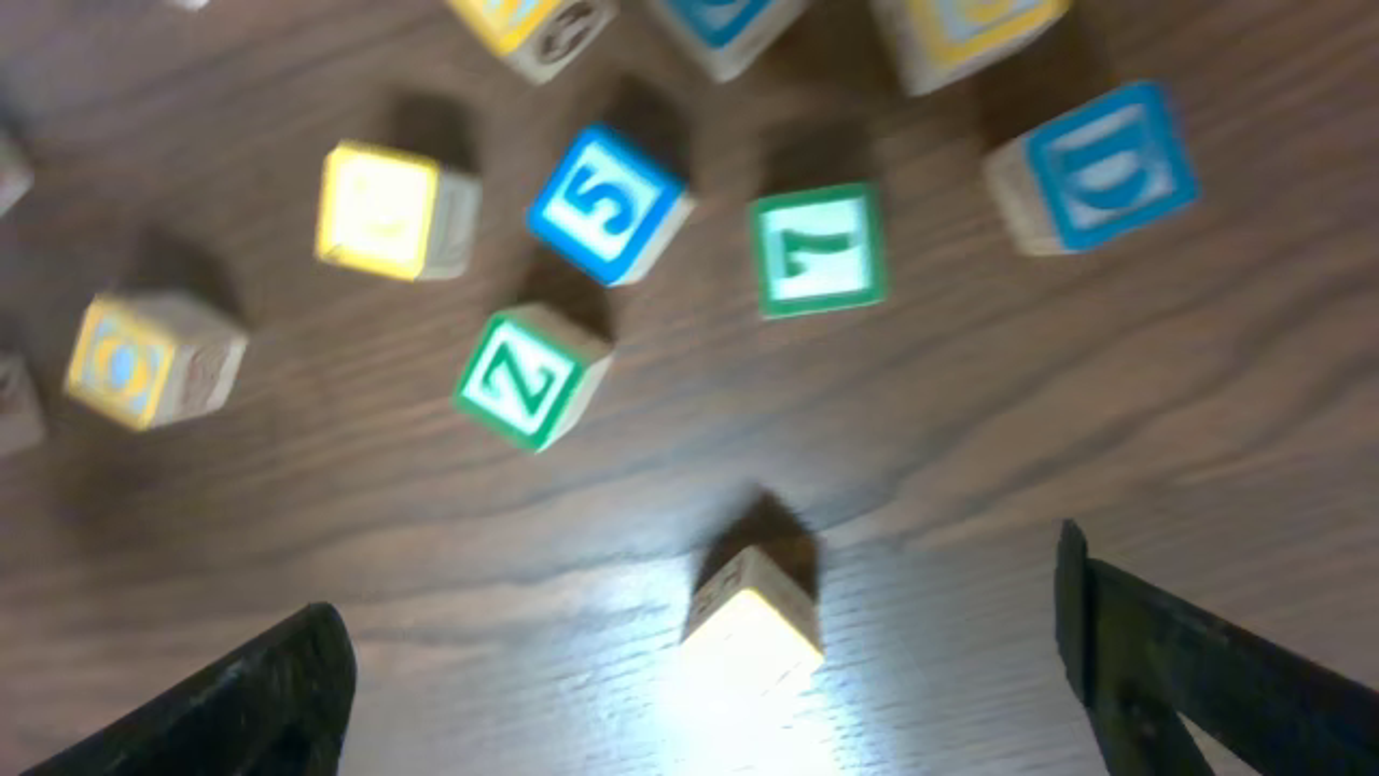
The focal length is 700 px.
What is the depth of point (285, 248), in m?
0.227
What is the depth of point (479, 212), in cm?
21.6
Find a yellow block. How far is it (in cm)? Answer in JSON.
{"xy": [380, 184], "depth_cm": 18.7}
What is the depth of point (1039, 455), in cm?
20.6
